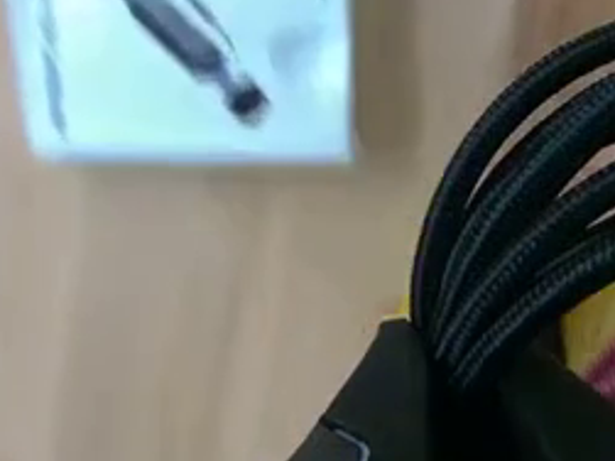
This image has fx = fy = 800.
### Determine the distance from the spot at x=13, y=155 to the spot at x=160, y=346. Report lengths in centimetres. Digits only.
9.2

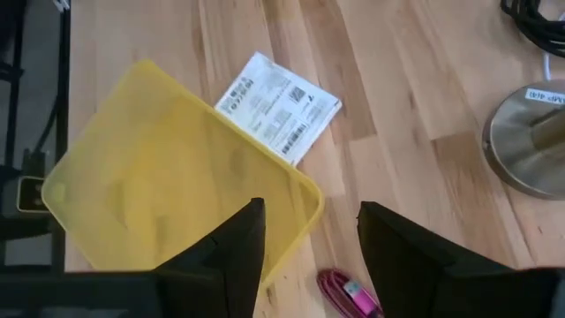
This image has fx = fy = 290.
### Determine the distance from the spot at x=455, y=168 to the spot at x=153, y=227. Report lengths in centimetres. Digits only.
32.9

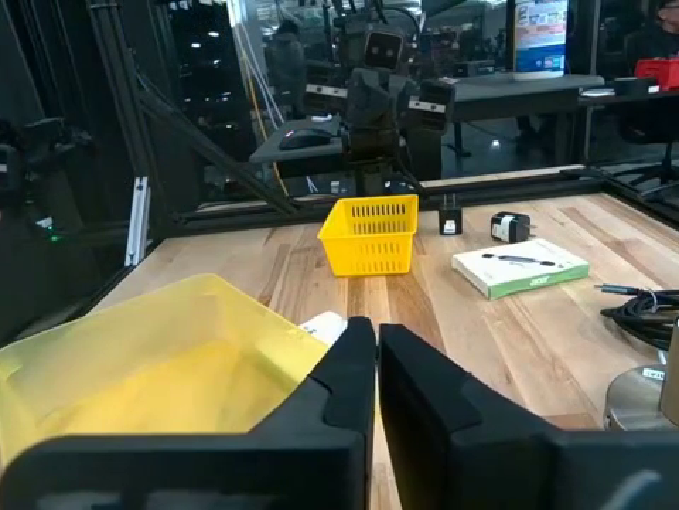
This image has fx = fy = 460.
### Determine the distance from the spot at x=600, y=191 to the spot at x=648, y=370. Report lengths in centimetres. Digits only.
49.5

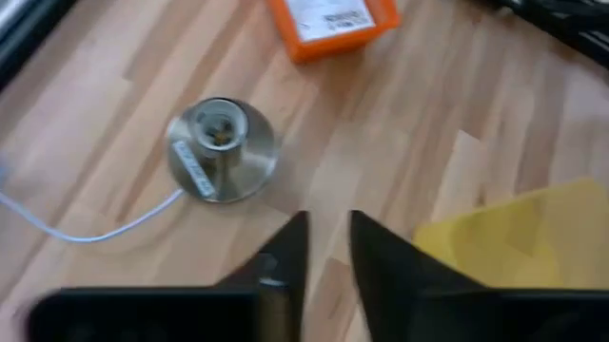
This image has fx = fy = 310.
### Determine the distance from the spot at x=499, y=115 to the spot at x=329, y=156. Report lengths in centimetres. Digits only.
22.8

